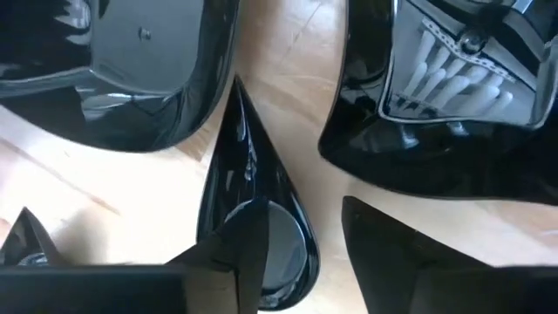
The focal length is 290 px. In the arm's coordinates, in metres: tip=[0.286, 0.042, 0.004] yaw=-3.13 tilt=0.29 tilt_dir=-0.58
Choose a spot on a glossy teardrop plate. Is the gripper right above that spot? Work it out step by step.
Glossy teardrop plate: pixel (289, 240)
Spot straight below the gripper: (309, 199)
Error right in the image ~ -0.007 m
Error up in the image ~ -0.016 m
Image right, in the arm's axes = (cos(yaw), sin(yaw)) = (cos(-3.13), sin(-3.13)) = (-1.000, -0.012)
Image up, in the arm's axes = (-sin(yaw), cos(yaw)) = (0.012, -1.000)
Move = error right * image right + error up * image up = -0.007 * (-1.000, -0.012) + (-0.016) * (0.012, -1.000) = (0.007, 0.016) m
Goal = tip + move = (0.286, 0.042) + (0.007, 0.016) = (0.293, 0.058) m
Distance to move = sqrt(0.007**2 + 0.016**2) = 0.017 m
Lined up (within 0.02 m)? 0.017 < 0.02, so yes
